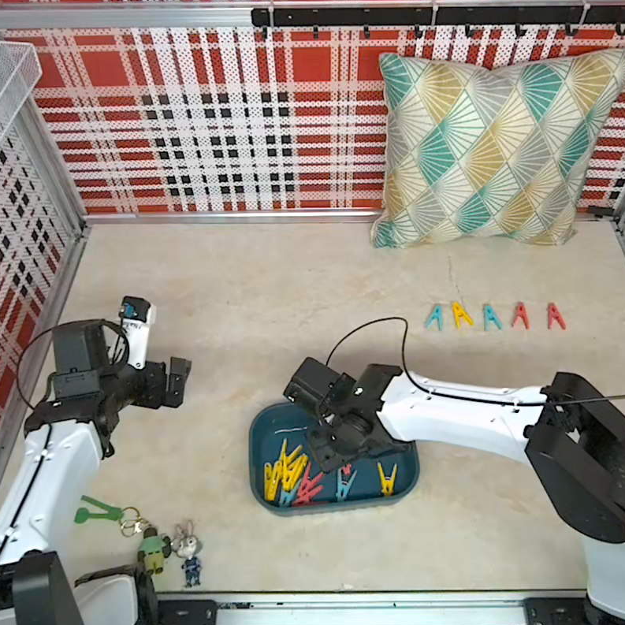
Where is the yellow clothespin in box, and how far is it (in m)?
(284, 473), 0.866 m
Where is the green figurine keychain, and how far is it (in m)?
(157, 547), 0.807 m
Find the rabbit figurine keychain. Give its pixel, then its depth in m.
(187, 546), 0.798 m
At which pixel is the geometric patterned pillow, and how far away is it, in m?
(500, 152), 0.956 m
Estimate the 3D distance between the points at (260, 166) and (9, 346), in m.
0.585
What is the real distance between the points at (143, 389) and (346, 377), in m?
0.279
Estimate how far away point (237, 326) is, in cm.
106.7
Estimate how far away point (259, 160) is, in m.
1.191
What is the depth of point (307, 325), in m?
1.071
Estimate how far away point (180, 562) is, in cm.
80.0
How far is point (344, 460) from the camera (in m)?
0.793
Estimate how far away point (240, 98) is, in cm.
107.5
